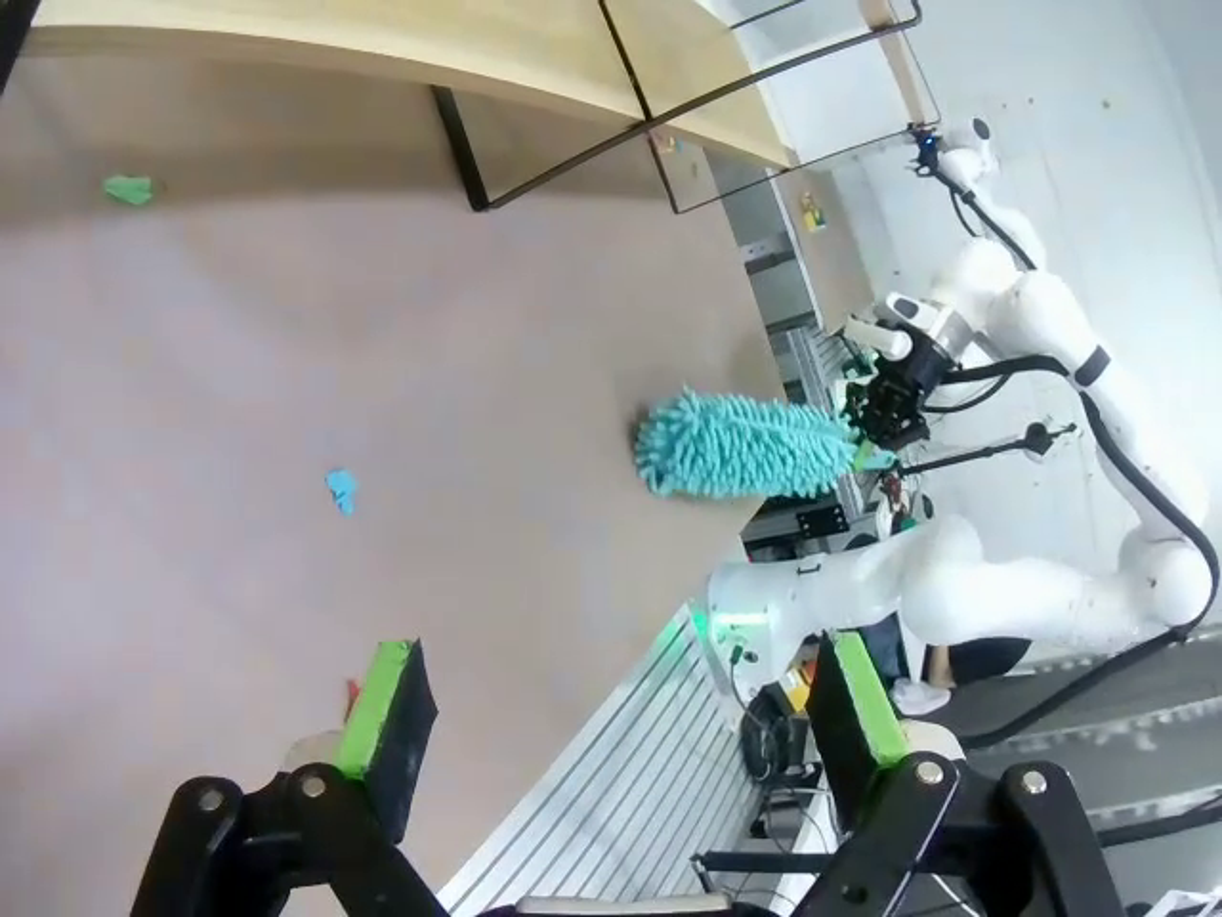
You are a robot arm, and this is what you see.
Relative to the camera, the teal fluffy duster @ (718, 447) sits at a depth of 67.1cm.
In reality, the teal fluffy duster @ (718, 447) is 10.2cm wide.
